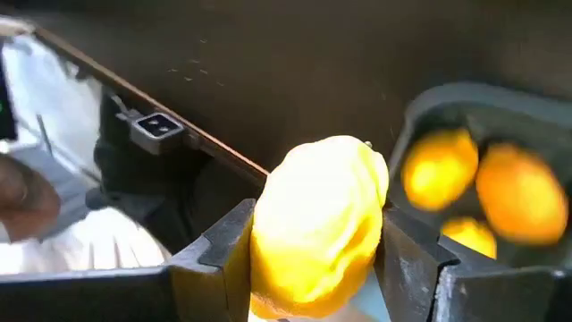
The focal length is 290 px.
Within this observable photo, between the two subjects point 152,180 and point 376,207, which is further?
point 152,180

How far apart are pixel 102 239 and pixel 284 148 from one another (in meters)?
0.426

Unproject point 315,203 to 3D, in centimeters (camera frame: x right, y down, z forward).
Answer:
(0.7, 1.2, 8.6)

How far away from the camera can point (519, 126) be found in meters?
0.212

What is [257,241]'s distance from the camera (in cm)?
8.4

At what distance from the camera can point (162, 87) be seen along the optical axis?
381mm

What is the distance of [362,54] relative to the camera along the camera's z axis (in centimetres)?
25.5

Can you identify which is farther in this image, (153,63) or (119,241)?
(119,241)

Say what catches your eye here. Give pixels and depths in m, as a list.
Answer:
- yellow lemon [318,223]: 0.083 m

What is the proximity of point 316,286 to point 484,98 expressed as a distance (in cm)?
20.4

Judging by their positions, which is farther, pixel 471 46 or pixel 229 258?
pixel 471 46

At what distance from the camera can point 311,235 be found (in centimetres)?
8.2

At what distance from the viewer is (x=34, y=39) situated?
1.515 feet

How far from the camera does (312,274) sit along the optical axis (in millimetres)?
81

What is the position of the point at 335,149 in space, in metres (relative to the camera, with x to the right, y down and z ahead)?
(0.015, -0.004, 0.099)

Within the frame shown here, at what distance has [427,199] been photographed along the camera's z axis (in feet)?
0.762

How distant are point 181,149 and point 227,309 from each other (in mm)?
363

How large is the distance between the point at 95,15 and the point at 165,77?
0.139 metres
